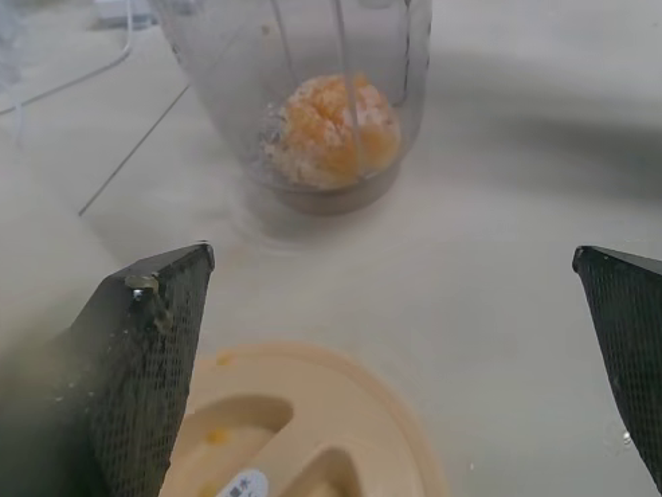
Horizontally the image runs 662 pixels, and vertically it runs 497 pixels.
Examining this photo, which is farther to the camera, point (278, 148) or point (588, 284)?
point (278, 148)

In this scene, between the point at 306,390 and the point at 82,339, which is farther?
the point at 306,390

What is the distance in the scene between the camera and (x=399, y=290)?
229mm

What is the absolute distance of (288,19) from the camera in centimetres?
17.6

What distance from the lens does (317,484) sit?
0.161 metres

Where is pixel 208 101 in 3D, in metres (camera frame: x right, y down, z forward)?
(-0.051, -0.061, 0.217)

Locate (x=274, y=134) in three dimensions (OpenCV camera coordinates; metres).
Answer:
(-0.023, -0.047, 0.217)

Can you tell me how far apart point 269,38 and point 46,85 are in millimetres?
326

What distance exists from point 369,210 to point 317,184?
3.9 centimetres

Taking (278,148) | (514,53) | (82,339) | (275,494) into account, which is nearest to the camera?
(82,339)

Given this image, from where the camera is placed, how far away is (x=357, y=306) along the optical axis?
0.227m

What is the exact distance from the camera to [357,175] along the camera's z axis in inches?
9.46

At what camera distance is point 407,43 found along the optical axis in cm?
21.8

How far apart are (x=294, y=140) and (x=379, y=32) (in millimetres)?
54

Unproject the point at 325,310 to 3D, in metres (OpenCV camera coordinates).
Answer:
(-0.003, 0.027, 0.229)

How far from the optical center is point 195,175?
12.20 inches

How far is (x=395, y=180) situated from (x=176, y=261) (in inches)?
8.07

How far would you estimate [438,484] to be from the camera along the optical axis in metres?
0.167

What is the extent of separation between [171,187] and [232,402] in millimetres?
164

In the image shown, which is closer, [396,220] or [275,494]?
[275,494]

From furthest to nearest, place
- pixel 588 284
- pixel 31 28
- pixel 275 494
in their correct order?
pixel 31 28 > pixel 275 494 > pixel 588 284

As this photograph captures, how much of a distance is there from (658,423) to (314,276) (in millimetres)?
178

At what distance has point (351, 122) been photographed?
0.218 m
